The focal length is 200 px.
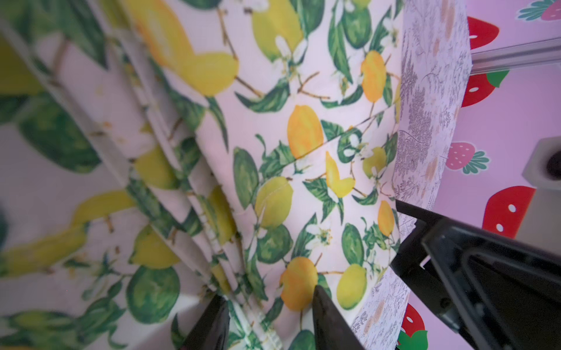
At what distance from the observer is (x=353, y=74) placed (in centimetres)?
10.1

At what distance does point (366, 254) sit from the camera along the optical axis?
130mm

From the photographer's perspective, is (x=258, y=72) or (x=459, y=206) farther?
(x=459, y=206)

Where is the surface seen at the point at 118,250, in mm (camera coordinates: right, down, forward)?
(-49, 21, 62)

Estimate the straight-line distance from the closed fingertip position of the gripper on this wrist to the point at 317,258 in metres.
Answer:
0.03

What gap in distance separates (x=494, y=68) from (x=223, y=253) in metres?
0.65

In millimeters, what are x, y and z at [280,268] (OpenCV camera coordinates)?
(3, 37, 89)

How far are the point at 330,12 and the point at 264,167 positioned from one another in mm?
68

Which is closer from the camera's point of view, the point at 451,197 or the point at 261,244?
the point at 261,244

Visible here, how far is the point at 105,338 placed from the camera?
0.209 ft

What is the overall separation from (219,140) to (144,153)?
22mm

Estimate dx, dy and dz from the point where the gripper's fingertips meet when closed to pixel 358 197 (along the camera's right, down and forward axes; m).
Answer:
(0.055, -0.041, 0.031)

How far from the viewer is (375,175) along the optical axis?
0.14 m

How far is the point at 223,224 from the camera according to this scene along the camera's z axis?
0.07 m

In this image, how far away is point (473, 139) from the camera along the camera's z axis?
1.450 ft

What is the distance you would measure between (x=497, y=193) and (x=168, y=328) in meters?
0.62

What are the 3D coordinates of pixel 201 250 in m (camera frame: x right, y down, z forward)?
(-0.027, 0.025, 0.074)

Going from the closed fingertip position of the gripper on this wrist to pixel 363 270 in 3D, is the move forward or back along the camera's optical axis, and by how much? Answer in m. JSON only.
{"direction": "forward", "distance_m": 0.032}

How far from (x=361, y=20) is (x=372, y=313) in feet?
1.12

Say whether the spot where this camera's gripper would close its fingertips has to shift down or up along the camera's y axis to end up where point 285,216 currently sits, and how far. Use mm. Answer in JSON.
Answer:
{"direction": "up", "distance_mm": 35}

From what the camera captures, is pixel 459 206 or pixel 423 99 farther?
pixel 459 206

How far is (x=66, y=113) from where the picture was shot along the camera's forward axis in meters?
0.05

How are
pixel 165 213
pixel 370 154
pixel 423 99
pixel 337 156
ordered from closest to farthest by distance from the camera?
pixel 165 213
pixel 337 156
pixel 370 154
pixel 423 99

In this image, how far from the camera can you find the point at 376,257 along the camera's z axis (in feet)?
0.45

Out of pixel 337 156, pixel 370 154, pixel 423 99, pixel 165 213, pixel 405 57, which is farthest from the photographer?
pixel 423 99

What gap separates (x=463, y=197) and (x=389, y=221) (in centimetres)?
46.5

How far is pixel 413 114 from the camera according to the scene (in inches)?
8.98
